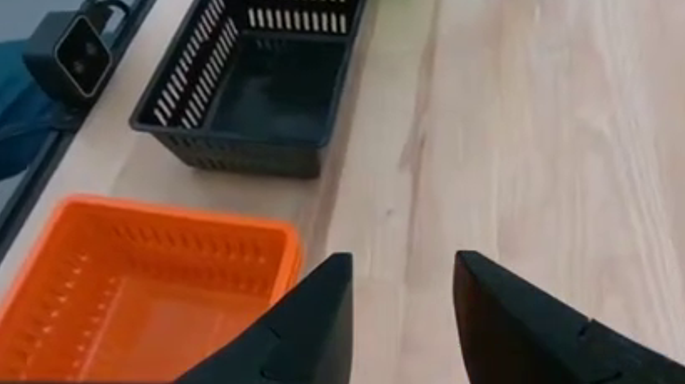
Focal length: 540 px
<question>Suppose a camera move to centre the orange basket located at (149, 277) is too small. Which side of centre will the orange basket located at (149, 277) still be on, right or left?</question>
<answer>left</answer>
<question>If you guide a person sharing the camera's view toward the orange basket located at (149, 277) by clock directions, with 12 straight ahead, is it closer to 3 o'clock or 9 o'clock?</question>
<answer>9 o'clock</answer>
